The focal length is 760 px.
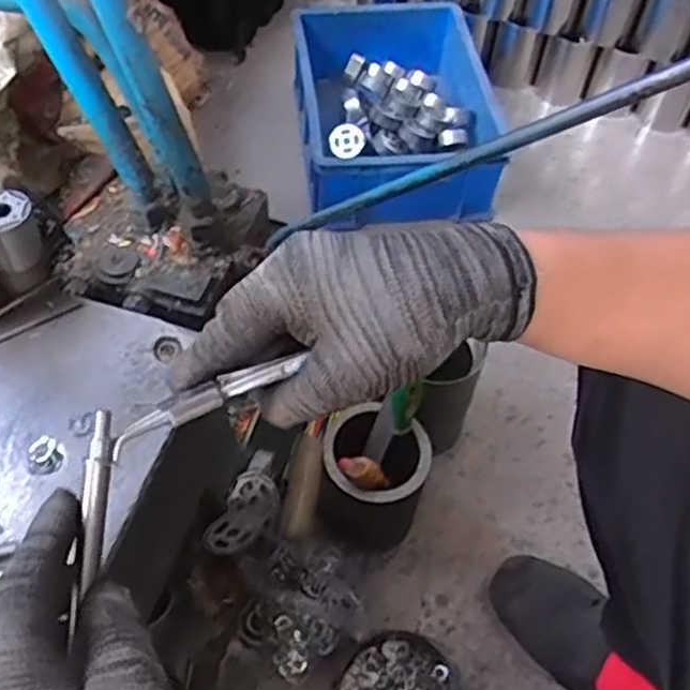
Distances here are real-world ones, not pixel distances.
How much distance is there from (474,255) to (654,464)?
0.231m

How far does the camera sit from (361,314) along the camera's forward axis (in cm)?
34.2

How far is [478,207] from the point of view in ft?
3.987

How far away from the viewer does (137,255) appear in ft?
2.200

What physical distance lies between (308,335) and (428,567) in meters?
0.601

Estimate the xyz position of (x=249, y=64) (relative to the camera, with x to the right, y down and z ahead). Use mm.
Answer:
(-188, -547, 1442)

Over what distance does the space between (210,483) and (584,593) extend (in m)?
0.413

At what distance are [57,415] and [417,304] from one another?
10.46 inches

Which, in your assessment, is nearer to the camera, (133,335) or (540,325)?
(540,325)

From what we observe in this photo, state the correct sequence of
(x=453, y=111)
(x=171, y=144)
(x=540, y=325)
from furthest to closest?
1. (x=453, y=111)
2. (x=171, y=144)
3. (x=540, y=325)

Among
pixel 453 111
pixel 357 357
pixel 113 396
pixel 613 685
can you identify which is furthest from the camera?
pixel 453 111

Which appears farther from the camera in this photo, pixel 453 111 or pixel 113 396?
pixel 453 111

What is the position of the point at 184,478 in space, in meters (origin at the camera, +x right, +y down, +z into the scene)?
(-0.155, 0.125, 0.734)

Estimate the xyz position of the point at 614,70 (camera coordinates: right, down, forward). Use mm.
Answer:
(467, -483, 1327)

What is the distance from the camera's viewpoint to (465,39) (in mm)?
1342

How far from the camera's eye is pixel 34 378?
0.498 meters

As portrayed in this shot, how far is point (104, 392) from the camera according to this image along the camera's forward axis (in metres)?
0.497

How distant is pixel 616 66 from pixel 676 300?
3.626 feet

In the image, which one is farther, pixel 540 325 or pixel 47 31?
pixel 47 31

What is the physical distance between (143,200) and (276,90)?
0.780m

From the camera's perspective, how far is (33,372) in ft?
1.643

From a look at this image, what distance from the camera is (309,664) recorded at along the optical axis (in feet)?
2.627

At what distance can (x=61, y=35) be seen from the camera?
1.725 feet
